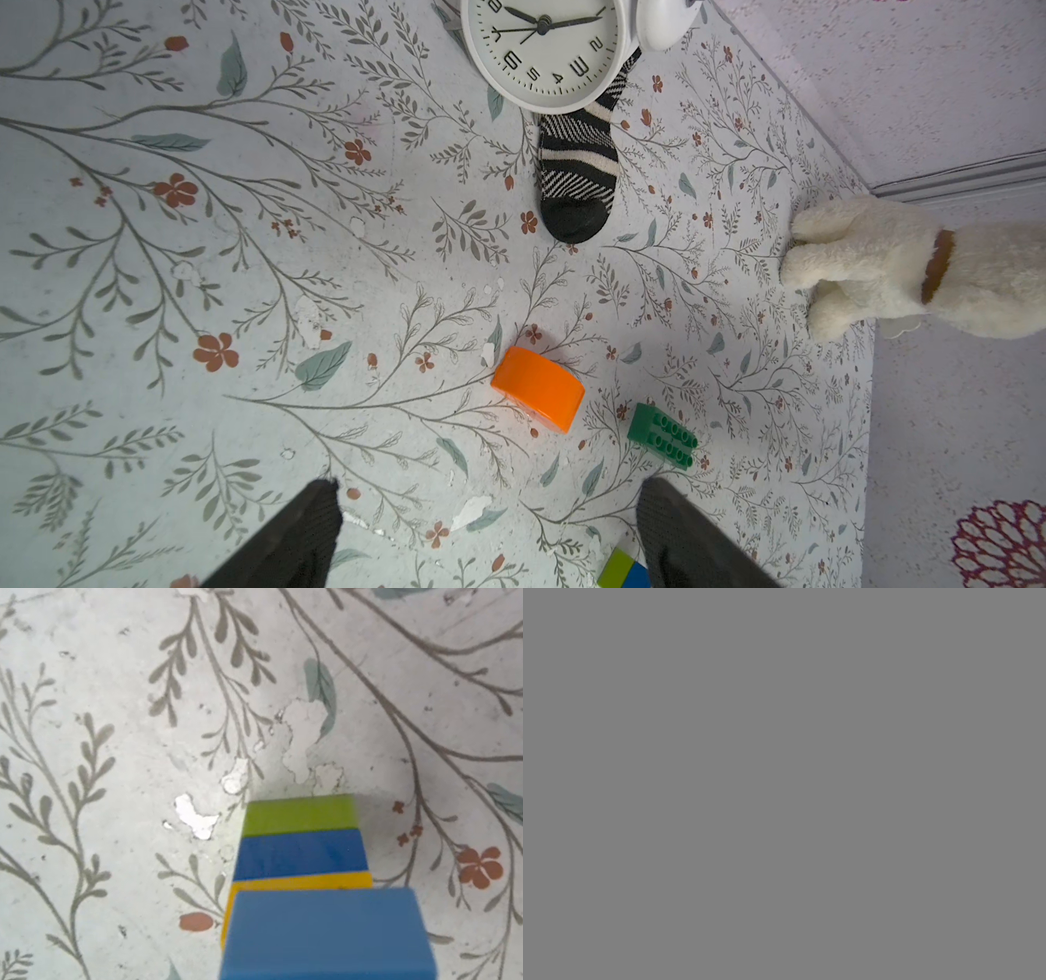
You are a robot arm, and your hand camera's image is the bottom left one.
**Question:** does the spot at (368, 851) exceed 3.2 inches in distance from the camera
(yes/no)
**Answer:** yes

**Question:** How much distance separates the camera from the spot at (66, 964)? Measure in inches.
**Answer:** 7.2 inches

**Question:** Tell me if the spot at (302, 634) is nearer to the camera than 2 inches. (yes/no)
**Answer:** no

